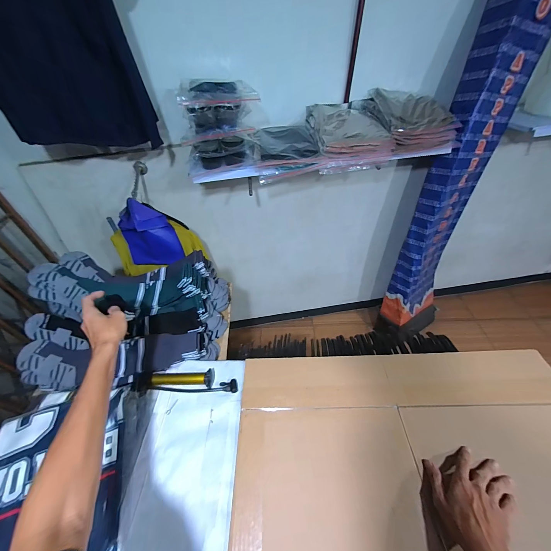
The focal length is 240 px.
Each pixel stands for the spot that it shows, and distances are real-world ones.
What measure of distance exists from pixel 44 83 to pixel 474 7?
165.7 cm

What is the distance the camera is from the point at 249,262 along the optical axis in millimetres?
1661

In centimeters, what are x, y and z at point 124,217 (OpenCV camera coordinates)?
(-63.1, -24.4, 102.5)

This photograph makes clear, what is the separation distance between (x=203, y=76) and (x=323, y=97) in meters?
0.574

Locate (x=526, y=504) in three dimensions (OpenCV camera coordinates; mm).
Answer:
(529, 482, 514)

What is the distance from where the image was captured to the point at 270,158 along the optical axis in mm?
1005

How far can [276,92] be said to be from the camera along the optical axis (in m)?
1.198

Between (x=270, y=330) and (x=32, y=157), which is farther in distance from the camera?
(x=270, y=330)

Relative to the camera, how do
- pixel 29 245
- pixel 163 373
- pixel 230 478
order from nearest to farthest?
1. pixel 230 478
2. pixel 163 373
3. pixel 29 245

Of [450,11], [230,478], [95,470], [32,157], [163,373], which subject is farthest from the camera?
[32,157]

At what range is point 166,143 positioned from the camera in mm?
1219

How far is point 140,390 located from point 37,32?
1.066 m

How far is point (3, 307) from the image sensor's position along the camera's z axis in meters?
1.292

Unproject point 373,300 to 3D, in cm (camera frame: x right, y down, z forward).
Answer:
(72.5, 18.2, 181.6)

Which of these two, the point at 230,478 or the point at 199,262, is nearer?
the point at 230,478

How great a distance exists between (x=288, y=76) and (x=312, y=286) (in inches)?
48.54

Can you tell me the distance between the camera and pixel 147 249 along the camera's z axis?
1176mm

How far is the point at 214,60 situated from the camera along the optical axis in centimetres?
108.4

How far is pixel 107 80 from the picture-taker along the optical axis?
80.8 centimetres

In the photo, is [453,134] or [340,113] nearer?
[453,134]

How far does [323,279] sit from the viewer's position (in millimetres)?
1786

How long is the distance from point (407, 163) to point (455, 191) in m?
0.293
